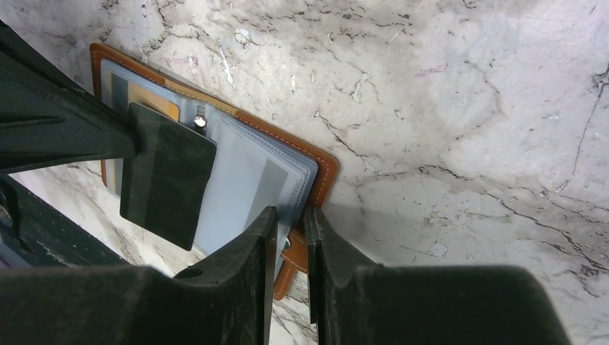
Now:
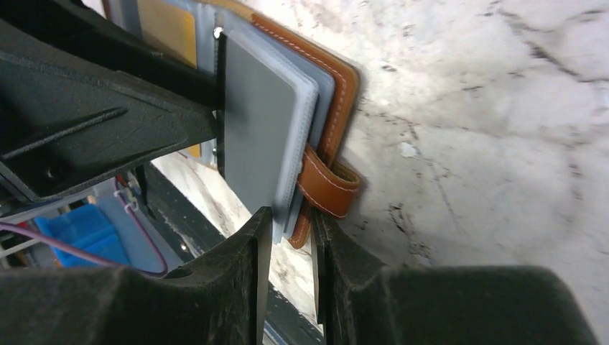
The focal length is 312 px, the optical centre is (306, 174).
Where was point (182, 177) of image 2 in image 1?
[76, 206]
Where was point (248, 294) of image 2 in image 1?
on the gripper
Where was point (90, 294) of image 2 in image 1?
on the gripper
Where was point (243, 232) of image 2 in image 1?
on the gripper
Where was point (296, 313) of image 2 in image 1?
hidden
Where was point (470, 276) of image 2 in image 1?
on the gripper
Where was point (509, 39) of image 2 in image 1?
[326, 130]
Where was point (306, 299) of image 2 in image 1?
hidden
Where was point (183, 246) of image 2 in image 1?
hidden
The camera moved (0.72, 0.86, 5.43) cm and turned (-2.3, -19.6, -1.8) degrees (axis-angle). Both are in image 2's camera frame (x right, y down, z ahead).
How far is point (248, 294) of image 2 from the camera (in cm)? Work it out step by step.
In image 1: it moves with the camera, so can't triangulate
Estimated depth ≈ 8.3 cm
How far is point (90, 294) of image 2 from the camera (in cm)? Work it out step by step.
In image 1: it moves with the camera, so can't triangulate
Estimated depth ≈ 3.2 cm
